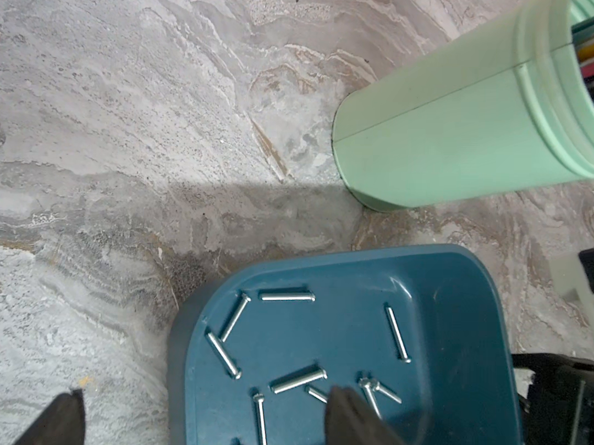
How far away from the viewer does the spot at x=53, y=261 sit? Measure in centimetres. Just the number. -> 18.4
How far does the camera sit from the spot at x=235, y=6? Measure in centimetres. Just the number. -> 27.1
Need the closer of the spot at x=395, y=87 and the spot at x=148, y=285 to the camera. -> spot at x=148, y=285
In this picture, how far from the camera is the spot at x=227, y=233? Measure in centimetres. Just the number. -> 25.3
